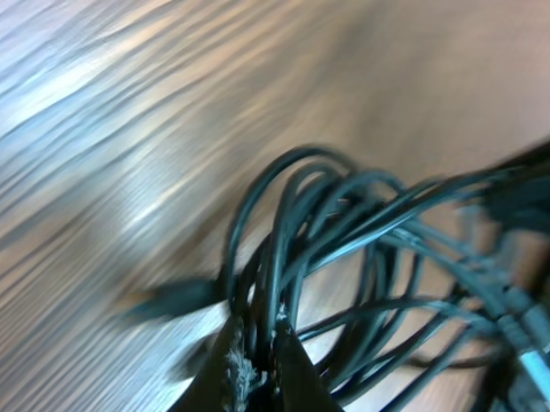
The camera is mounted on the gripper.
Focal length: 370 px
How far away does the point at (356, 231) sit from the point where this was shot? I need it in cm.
13.2 cm

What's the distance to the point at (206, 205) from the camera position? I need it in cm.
18.8 cm

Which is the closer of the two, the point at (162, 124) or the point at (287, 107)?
the point at (162, 124)

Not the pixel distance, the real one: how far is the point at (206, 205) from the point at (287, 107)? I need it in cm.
7.4 cm

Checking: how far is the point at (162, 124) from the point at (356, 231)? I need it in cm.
10.5 cm

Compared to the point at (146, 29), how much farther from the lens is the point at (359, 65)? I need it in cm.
7.0 cm

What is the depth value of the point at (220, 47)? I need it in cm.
19.0 cm

